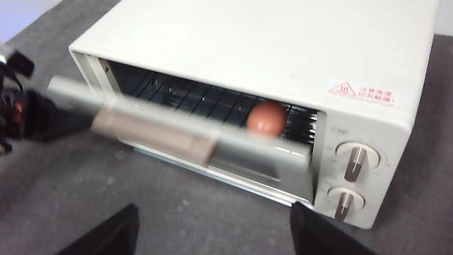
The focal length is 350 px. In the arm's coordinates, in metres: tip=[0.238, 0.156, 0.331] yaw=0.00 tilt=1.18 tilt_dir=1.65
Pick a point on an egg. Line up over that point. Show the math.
Egg: at (267, 117)
Spot straight below the gripper: below the image
Gap right in the image ≈ 0.029 m
Gap up in the image ≈ 0.237 m
Image right, in the arm's axes = (cos(yaw), sin(yaw)) = (cos(0.00), sin(0.00)) = (1.000, 0.000)
Image up, in the arm's axes = (-sin(yaw), cos(yaw)) = (0.000, 1.000)
Move = gap right × image right + gap up × image up = 0.029 × (1.000, 0.000) + 0.237 × (0.000, 1.000) = (0.029, 0.237) m
Goal = tip + move = (0.238, 0.156) + (0.029, 0.237) = (0.267, 0.393) m
Length of the move = √(0.029² + 0.237²) = 0.239 m
Lined up before moving (within 0.02 m)? 0.239 ≥ 0.02, so no
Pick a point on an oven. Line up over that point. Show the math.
Oven: at (270, 21)
Spot straight below the gripper: below the image
Gap right in the image ≈ 0.044 m
Gap up in the image ≈ 0.284 m
Image right, in the arm's axes = (cos(yaw), sin(yaw)) = (cos(0.00), sin(0.00)) = (1.000, 0.000)
Image up, in the arm's axes = (-sin(yaw), cos(yaw)) = (0.000, 1.000)
Move = gap right × image right + gap up × image up = 0.044 × (1.000, 0.000) + 0.284 × (0.000, 1.000) = (0.044, 0.284) m
Goal = tip + move = (0.238, 0.156) + (0.044, 0.284) = (0.282, 0.440) m
Length of the move = √(0.044² + 0.284²) = 0.287 m
Lined up before moving (within 0.02 m)? 0.287 ≥ 0.02, so no
